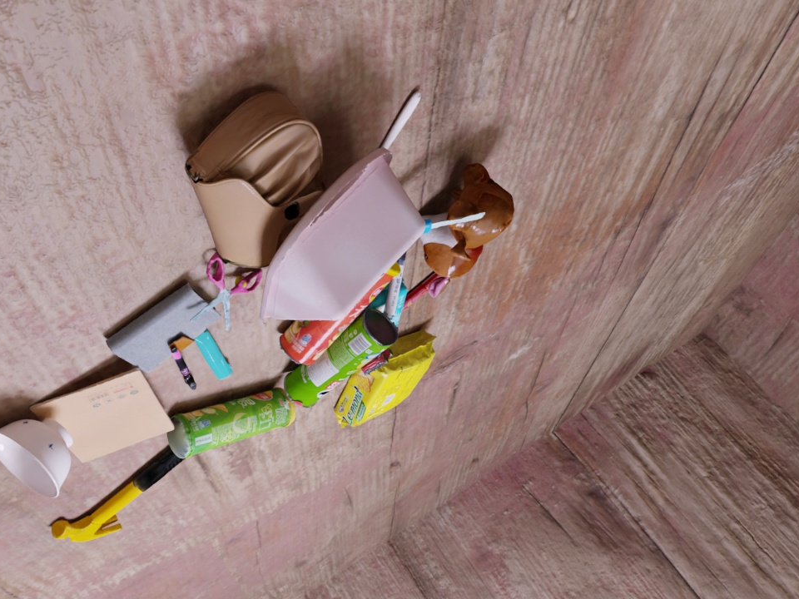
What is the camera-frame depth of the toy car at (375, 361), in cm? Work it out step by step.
Edge pixels: (362, 373), (391, 352)
Actual span across the view ≈ 6.2 cm
Span in the image = √((391 − 362)² + (373 − 352)²) = 36 px
Focal length ≈ 760 px
Depth = focal length × actual span / span in the image = 760 × 6.2 / 36 = 130.9 cm
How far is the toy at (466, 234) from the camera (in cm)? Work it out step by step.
Edge pixels: (494, 182), (438, 275)
Actual span across the view ≈ 16.6 cm
Span in the image = √((494 − 438)² + (275 − 182)²) = 109 px
Depth = focal length × actual span / span in the image = 760 × 16.6 / 109 = 115.7 cm
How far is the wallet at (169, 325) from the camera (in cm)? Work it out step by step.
Edge pixels: (122, 359), (205, 300)
Actual span across the view ≈ 13.4 cm
Span in the image = √((205 − 122)² + (359 − 300)²) = 102 px
Depth = focal length × actual span / span in the image = 760 × 13.4 / 102 = 99.8 cm
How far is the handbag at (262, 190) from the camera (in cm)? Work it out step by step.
Edge pixels: (315, 126), (210, 232)
Actual span across the view ≈ 16.4 cm
Span in the image = √((315 − 210)² + (232 − 126)²) = 149 px
Depth = focal length × actual span / span in the image = 760 × 16.4 / 149 = 83.7 cm
